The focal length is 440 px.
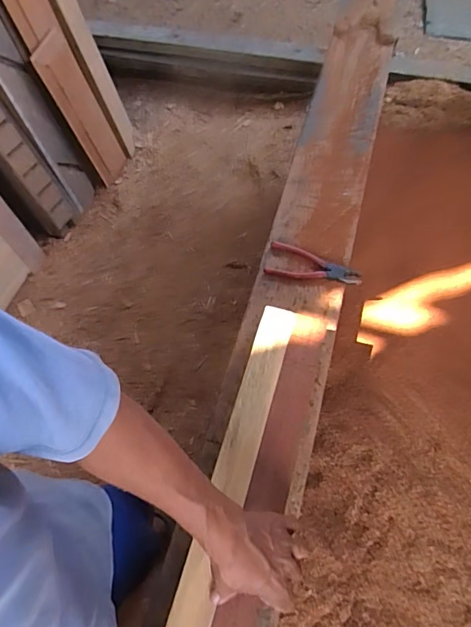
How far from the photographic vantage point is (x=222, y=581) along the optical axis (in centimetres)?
45.7

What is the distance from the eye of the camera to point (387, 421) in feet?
2.58

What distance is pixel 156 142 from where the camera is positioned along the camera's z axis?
204.7 cm

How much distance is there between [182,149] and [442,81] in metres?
1.18

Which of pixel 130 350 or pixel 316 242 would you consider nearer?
pixel 316 242

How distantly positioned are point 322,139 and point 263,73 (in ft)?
4.08

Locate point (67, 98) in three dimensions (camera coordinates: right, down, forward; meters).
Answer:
(-0.598, -0.765, 1.557)

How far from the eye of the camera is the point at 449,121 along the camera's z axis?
1680 millimetres

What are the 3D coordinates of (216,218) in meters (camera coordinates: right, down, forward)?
(-0.079, -0.398, 1.823)

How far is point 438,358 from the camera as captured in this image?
86.6 cm

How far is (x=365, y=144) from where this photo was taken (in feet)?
3.51

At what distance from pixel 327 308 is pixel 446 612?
0.52 metres

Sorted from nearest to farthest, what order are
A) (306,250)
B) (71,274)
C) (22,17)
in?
(306,250)
(22,17)
(71,274)

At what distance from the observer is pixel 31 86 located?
146.2 cm

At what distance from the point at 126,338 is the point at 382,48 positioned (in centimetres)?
119.7

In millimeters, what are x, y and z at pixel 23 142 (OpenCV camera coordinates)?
(-725, -586, 1500)

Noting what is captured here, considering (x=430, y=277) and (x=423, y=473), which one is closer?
(x=423, y=473)

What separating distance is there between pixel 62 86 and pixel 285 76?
1.07 m

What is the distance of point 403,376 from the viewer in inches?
33.13

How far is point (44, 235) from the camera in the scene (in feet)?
5.57

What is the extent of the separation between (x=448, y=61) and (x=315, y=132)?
182.7 centimetres

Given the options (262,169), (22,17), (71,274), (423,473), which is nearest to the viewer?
(423,473)
